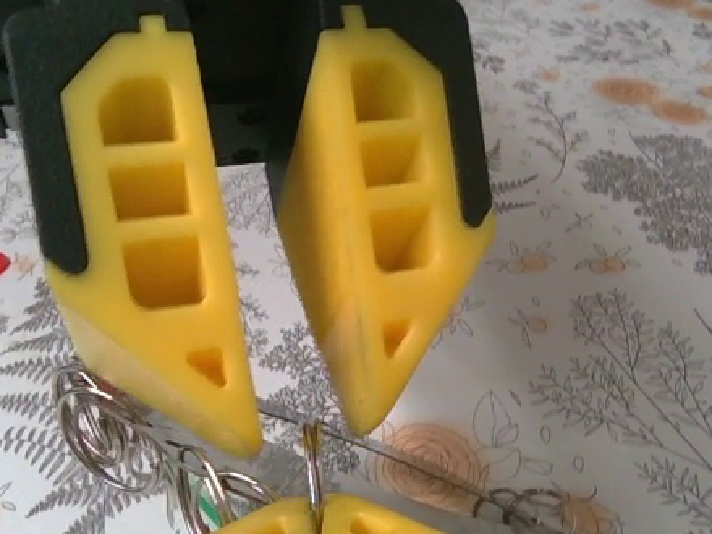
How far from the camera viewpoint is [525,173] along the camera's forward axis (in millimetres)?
376

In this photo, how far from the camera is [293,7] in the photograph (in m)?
0.120

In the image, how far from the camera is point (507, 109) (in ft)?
1.426

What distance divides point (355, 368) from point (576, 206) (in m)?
0.280

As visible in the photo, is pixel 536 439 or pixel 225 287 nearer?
pixel 225 287

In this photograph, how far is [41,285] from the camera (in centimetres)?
32.0

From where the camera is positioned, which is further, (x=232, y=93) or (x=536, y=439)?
(x=536, y=439)

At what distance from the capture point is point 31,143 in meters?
0.084

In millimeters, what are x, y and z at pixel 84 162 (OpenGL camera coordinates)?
(-38, 15, -86)

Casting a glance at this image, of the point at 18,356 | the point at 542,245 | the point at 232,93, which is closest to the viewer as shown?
the point at 232,93

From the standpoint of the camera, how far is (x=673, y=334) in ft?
0.910

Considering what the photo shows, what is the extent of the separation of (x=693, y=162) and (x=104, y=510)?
0.355m

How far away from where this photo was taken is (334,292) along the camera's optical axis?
4.24 inches

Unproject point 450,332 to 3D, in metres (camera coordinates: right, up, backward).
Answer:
(0.041, -0.029, -0.283)

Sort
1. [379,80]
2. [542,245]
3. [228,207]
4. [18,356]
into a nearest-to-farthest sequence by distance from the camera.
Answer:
[379,80], [18,356], [542,245], [228,207]

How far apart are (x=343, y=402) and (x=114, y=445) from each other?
0.547ft

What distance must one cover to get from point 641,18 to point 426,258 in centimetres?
52.6

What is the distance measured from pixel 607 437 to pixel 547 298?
76mm

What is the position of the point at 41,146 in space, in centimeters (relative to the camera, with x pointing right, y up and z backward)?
(-4.4, 1.7, -8.5)

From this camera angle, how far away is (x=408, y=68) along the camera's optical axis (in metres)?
0.106

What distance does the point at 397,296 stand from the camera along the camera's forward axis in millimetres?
100

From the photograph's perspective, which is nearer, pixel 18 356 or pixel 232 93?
pixel 232 93

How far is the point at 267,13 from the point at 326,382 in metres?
0.173
